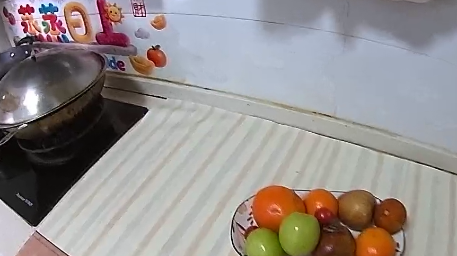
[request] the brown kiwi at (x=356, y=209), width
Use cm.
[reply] Around 5.6 cm.
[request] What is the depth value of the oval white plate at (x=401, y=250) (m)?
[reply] Around 0.452 m.
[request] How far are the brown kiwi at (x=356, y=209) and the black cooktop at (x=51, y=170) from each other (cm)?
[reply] Around 63.3 cm.
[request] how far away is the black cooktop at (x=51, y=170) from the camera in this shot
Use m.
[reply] Around 0.637 m.
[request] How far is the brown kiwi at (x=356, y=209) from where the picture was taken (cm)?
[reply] Around 47.2 cm.
